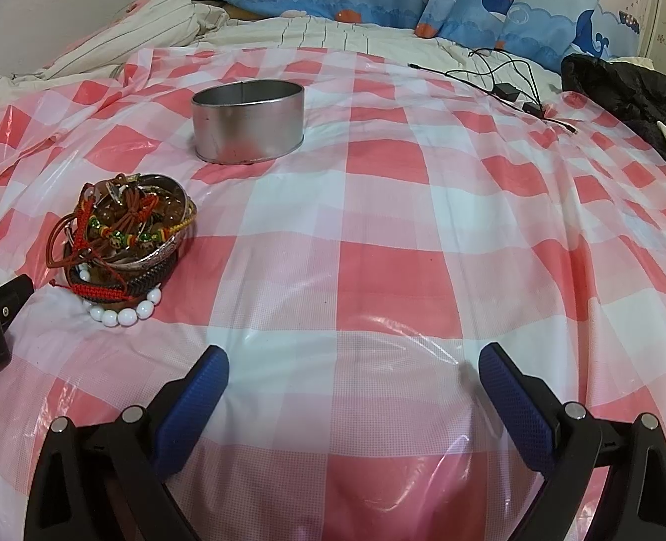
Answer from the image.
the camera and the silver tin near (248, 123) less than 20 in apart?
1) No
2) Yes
2)
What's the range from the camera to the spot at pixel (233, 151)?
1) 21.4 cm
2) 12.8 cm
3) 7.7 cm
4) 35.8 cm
1)
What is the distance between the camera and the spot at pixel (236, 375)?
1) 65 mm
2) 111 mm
2)
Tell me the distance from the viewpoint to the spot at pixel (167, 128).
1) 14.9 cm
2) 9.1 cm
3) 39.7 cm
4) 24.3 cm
4)
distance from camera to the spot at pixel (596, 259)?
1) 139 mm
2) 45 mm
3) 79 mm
1)
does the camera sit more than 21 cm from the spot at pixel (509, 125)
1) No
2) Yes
2)
